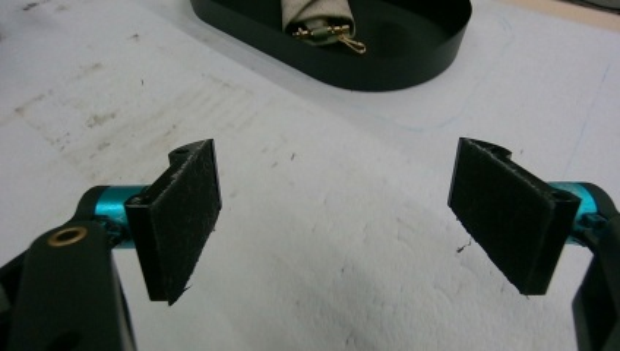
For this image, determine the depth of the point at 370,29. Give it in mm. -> 287 mm
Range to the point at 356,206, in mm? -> 183 mm
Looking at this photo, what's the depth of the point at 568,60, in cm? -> 24.9 cm
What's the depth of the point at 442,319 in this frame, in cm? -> 14.6 cm
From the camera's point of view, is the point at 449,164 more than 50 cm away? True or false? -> false
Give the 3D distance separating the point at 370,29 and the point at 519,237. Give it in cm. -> 25.6 cm
